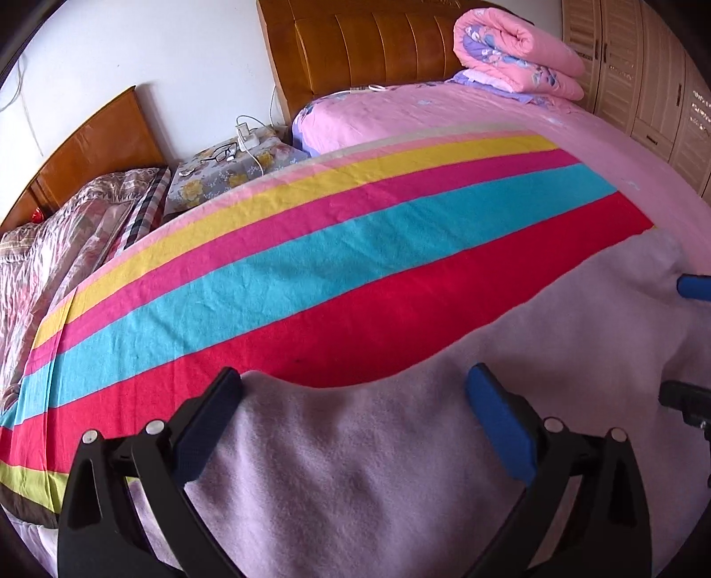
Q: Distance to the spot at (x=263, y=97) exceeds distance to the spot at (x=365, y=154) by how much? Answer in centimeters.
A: ~72.2 cm.
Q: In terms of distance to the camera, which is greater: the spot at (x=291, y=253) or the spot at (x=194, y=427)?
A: The spot at (x=291, y=253).
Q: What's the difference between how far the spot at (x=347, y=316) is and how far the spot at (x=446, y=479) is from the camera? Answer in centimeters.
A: ~6.5 cm.
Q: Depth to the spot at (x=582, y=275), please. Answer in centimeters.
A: ~11.9 cm.
